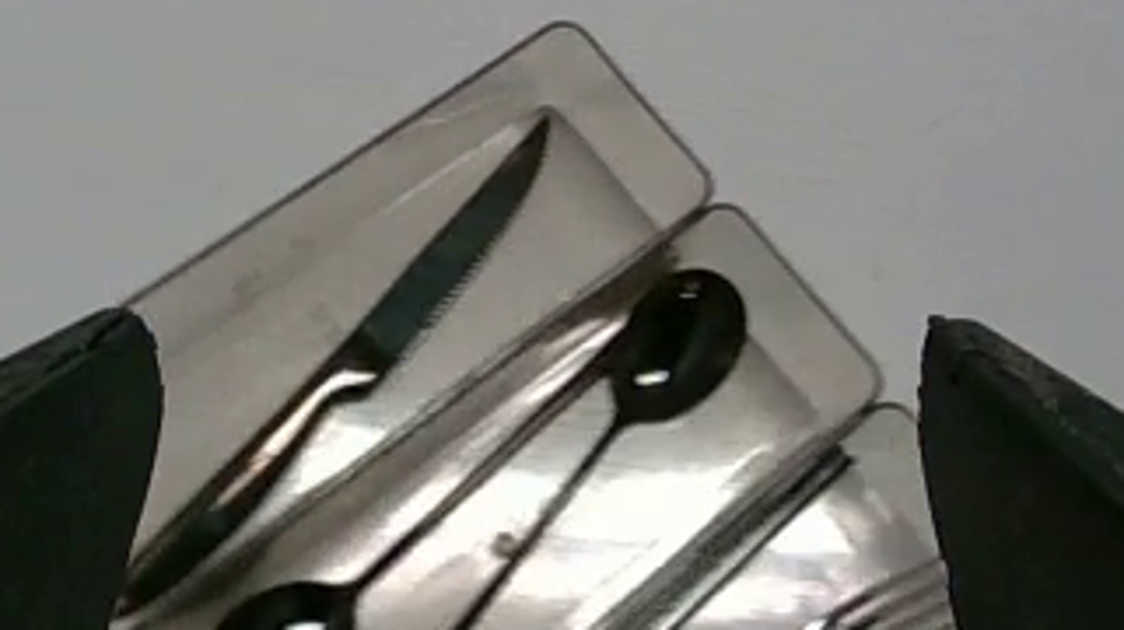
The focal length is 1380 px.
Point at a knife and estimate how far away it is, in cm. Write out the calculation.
Location: (425, 288)
Edges: (130, 609), (544, 158)
Size in the image = √((544 - 130)² + (609 - 158)²) = 612 px
Physical size ≈ 20.0 cm
Depth = focal length × physical size / size in the image = 1380 × 20.0 / 612 = 45.1 cm
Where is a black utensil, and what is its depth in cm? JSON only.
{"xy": [674, 351], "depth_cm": 45.8}
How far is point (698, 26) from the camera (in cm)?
52.2
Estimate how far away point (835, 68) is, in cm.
52.3
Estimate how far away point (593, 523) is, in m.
0.446
